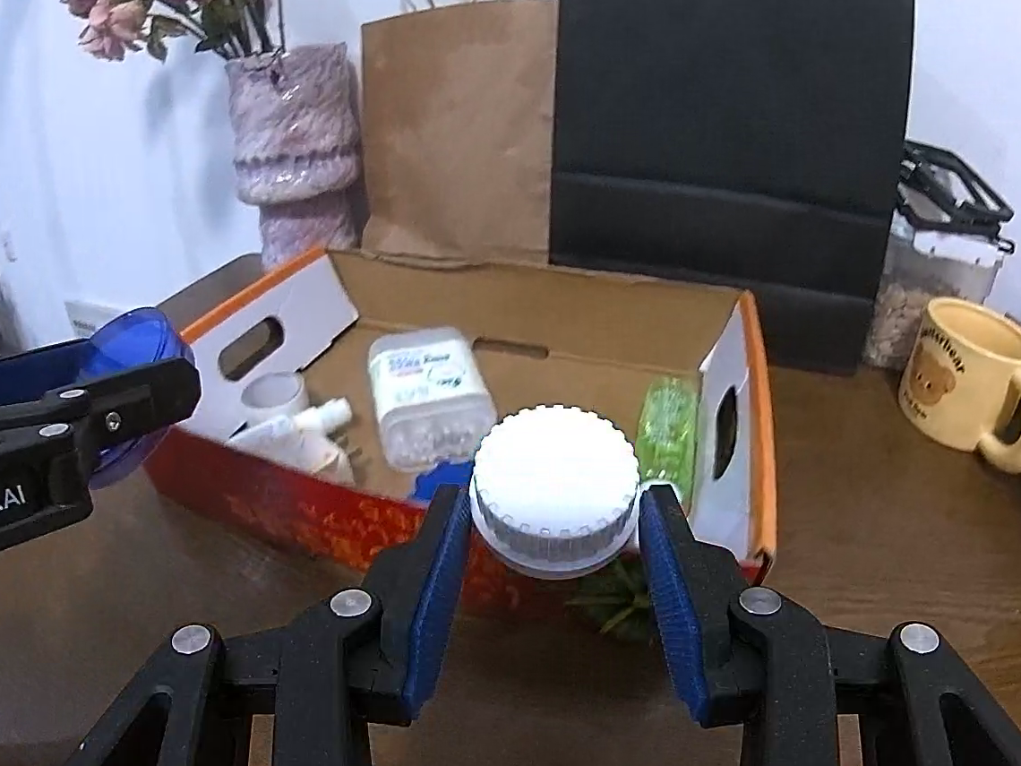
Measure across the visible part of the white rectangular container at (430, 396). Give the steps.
Actual size ≈ 6.1 cm
Opposite edges: (374, 409), (488, 390)
Apparent size = √((488 - 374)² + (409 - 390)²) = 116 px
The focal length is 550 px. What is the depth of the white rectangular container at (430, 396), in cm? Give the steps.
Depth = focal length × actual size / apparent size = 550 × 6.1 / 116 = 28.9 cm
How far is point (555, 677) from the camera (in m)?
0.189
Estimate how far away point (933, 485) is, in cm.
27.5
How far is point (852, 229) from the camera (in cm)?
33.8
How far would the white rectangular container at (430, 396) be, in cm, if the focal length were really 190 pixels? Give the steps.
Depth = focal length × actual size / apparent size = 190 × 6.1 / 116 = 10.0 cm
